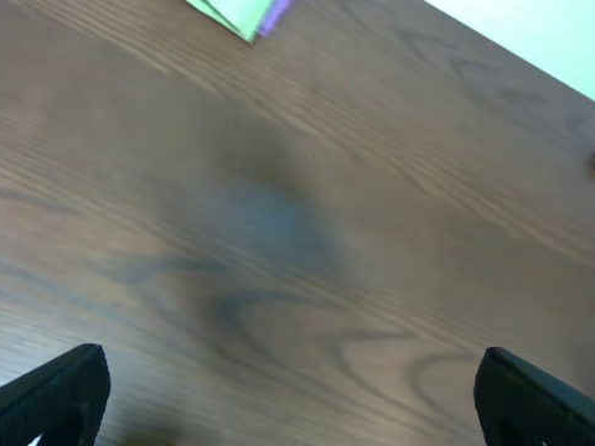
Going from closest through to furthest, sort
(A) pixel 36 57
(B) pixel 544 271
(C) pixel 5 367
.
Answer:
(C) pixel 5 367 → (A) pixel 36 57 → (B) pixel 544 271

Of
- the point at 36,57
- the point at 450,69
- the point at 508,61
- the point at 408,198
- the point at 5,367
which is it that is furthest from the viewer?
the point at 508,61

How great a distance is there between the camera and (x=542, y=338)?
50.2 cm

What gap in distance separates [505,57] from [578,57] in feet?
0.468

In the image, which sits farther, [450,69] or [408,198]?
[450,69]

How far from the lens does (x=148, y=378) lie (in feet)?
1.087

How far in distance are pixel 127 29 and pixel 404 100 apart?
13.95 inches

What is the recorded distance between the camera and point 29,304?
1.039 ft

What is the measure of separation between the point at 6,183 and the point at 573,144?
78.0 centimetres

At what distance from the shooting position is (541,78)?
0.693m

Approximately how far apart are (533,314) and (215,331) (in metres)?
0.400

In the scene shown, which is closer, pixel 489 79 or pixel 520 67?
pixel 489 79

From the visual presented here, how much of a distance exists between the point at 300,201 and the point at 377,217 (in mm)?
96

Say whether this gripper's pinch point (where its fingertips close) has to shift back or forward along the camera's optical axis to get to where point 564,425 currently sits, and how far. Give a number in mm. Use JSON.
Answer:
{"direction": "back", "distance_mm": 29}

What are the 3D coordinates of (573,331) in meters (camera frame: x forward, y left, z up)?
(0.526, -0.358, -0.141)

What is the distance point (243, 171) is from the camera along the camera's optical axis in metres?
0.425

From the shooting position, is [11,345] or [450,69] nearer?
[11,345]

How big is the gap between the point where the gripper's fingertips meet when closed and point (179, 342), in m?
0.282

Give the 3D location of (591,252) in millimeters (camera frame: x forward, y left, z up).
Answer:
(591, -429, -43)

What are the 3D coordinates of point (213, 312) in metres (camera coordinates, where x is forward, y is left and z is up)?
(0.367, 0.077, -0.082)

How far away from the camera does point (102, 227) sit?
35.5 cm

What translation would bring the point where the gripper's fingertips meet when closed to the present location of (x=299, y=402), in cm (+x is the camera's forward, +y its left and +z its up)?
(27.4, -0.5, -13.1)

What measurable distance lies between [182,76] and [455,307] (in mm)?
403

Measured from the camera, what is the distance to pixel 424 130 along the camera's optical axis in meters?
0.545

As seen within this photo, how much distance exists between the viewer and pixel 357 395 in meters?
0.391

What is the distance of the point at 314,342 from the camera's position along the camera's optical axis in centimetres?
39.3

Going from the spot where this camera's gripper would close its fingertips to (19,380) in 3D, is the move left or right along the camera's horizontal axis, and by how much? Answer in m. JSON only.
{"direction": "left", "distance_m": 0.048}
